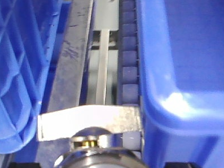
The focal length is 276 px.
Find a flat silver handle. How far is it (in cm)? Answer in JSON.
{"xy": [88, 121], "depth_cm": 13.7}
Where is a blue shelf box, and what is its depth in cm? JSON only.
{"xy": [215, 64], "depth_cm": 39.0}
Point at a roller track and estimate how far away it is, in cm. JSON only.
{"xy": [127, 47], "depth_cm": 45.1}
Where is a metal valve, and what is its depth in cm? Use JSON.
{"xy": [91, 140], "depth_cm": 12.4}
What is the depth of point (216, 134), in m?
0.168
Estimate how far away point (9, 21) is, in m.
0.273
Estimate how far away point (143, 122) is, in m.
0.198
